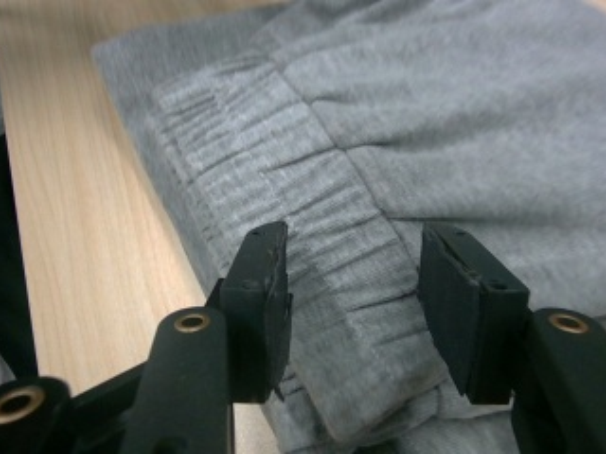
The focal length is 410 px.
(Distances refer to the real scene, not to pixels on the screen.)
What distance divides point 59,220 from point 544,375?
178 mm

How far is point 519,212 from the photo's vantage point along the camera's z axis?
126 millimetres

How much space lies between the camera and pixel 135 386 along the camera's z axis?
6.6cm

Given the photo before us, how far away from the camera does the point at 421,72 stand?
16.9 cm

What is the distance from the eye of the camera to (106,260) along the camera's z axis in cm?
15.9

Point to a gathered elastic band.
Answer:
(296,178)

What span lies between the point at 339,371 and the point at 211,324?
42 millimetres

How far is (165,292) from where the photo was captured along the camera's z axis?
0.149 metres

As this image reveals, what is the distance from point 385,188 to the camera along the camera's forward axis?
13.3 cm

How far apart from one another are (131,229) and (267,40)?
0.334 feet

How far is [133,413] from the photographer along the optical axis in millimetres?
51

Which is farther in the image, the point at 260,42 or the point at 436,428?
the point at 260,42

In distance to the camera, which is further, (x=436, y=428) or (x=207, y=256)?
(x=207, y=256)

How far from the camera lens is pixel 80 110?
20.3 cm

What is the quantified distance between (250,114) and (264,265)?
0.102 m

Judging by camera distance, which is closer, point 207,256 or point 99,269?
point 207,256

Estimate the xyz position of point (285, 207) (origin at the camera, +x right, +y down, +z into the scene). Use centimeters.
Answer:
(-0.6, -0.6, 13.6)

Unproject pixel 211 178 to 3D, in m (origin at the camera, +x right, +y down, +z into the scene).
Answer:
(-0.033, -0.018, 0.151)
